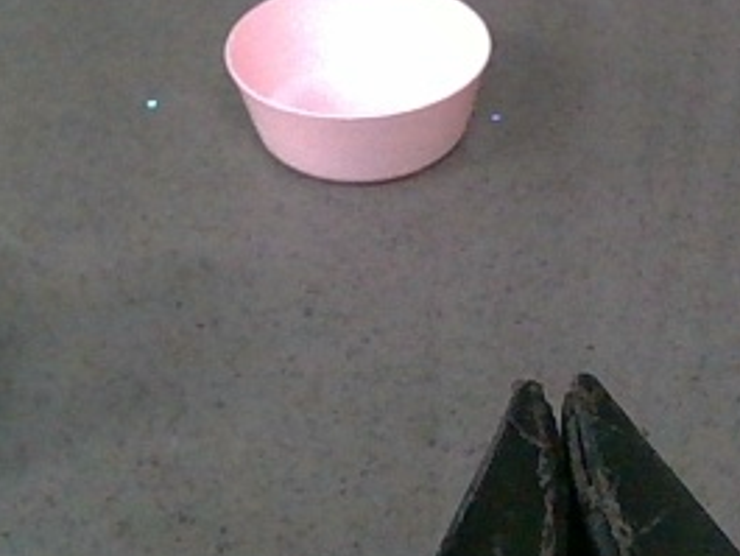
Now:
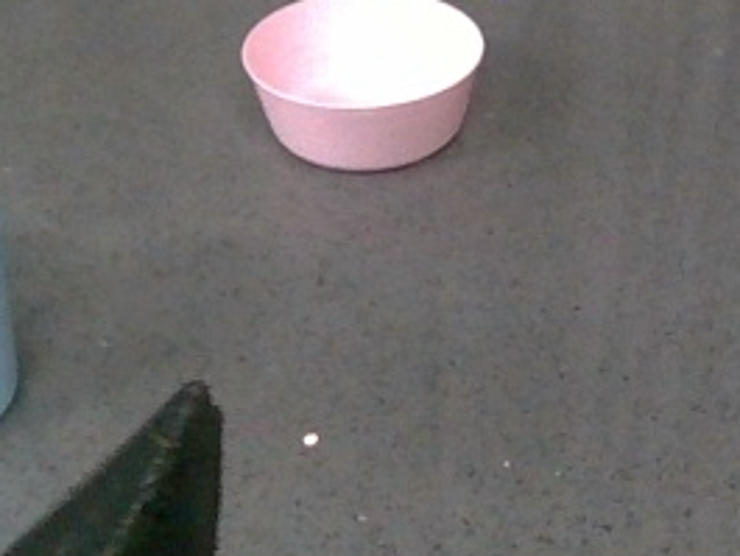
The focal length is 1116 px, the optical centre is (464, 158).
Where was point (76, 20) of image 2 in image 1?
[51, 3]
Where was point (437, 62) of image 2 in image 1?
[437, 63]
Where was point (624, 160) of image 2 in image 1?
[641, 173]
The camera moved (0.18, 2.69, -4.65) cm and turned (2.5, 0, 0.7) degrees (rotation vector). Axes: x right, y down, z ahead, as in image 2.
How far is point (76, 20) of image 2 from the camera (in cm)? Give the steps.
Match in image 1: (51, 3)
Lens distortion: small
With the camera's turn undone = (51, 3) rotated by (-2.5, 0, -0.7) degrees = (52, 57)
Parallax in y = 57 − 20 = 37 px
Pixels from centre = 57 − 158 = -101 px
Depth = (focal length × move down − pixels from centre × move ahead) / parallax = (1116 × 2.69 − (-101) × (-4.65)) / 37 = (3002.04 − 469.65) / 37 = 2532.39 / 37 = 68.4 cm
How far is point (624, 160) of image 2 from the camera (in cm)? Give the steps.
Match in image 1: (641, 173)
Lens distortion: small
With the camera's turn undone = (641, 173) rotated by (-2.5, 0, -0.7) degrees = (642, 220)
Parallax in y = 220 − 160 = 60 px
Pixels from centre = 220 − 158 = 62 px
Depth = (focal length × move down − pixels from centre × move ahead) / parallax = (1116 × 2.69 − 62 × (-4.65)) / 60 = (3002.04 − (-288.3)) / 60 = 3290.34 / 60 = 54.8 cm
